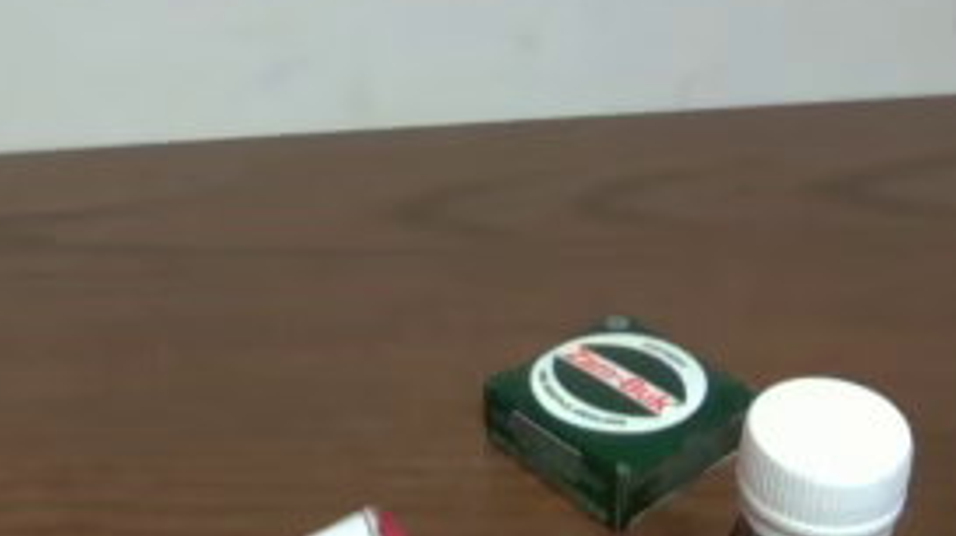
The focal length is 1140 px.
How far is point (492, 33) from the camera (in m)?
0.599
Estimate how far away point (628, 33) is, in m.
0.594
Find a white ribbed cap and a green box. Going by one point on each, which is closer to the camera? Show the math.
White ribbed cap: at (824, 464), depth ≈ 20.2 cm
Green box: at (614, 411), depth ≈ 35.7 cm
Compare the depths: 20.2 < 35.7
Closer: white ribbed cap
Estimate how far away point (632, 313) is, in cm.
45.0
